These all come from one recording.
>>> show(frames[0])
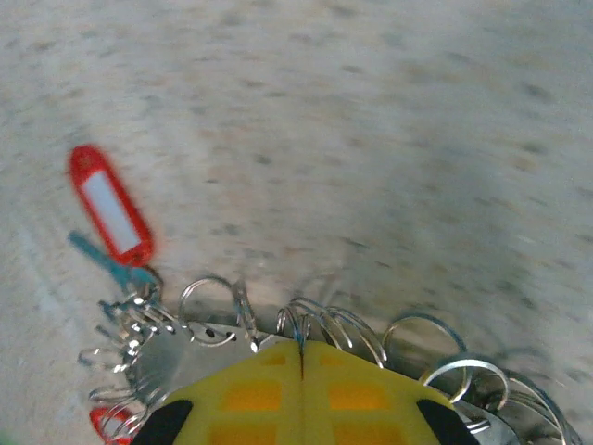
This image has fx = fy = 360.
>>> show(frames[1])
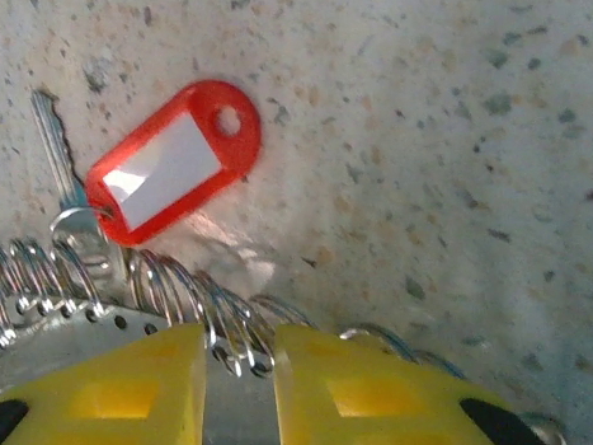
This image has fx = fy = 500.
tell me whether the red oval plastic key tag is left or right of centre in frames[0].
left
